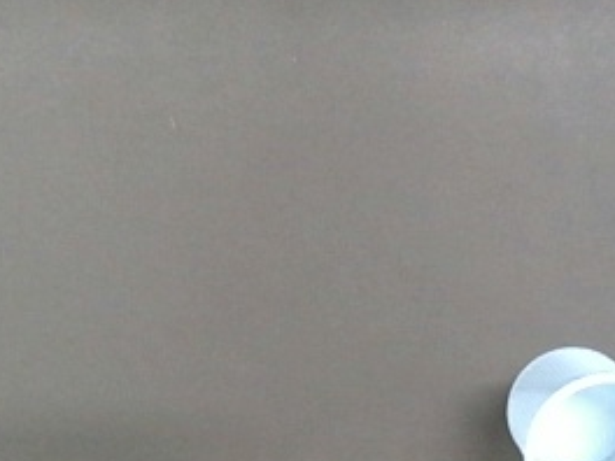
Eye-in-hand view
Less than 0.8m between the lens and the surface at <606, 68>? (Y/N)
Y.
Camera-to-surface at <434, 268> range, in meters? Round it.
The surface at <434, 268> has a depth from the camera of 0.56m.
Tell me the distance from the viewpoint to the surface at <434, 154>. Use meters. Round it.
The surface at <434, 154> is at a depth of 0.56m.
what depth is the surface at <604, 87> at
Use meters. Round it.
The camera is separated from the surface at <604, 87> by 0.55m.
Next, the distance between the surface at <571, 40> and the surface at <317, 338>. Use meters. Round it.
The real-world distance between the surface at <571, 40> and the surface at <317, 338> is approximately 0.24m.
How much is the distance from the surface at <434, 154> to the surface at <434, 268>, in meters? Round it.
The distance separating the surface at <434, 154> and the surface at <434, 268> is roughly 0.07m.
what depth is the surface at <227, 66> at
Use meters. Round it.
Seen from the camera, the surface at <227, 66> lies at a depth of 0.56m.
